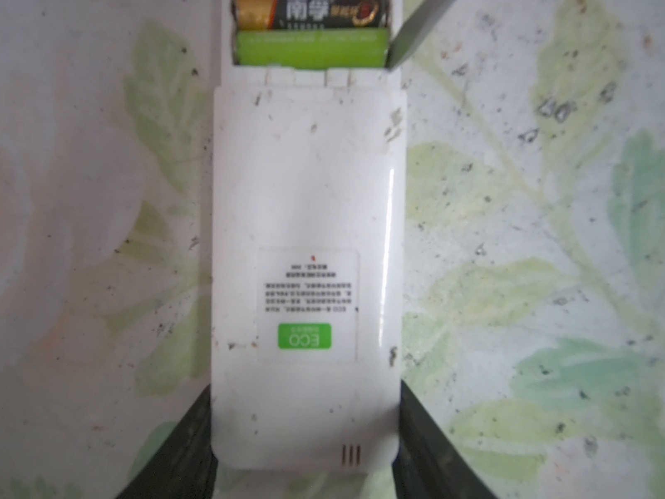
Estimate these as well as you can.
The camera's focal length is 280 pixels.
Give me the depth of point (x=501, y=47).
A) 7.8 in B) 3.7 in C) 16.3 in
B)

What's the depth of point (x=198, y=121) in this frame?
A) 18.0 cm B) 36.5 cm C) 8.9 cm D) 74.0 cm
C)

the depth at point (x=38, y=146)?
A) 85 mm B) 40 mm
A)

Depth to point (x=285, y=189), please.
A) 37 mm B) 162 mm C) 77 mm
C)

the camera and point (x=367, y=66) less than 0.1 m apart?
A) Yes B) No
A)

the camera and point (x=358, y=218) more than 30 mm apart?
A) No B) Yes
B)

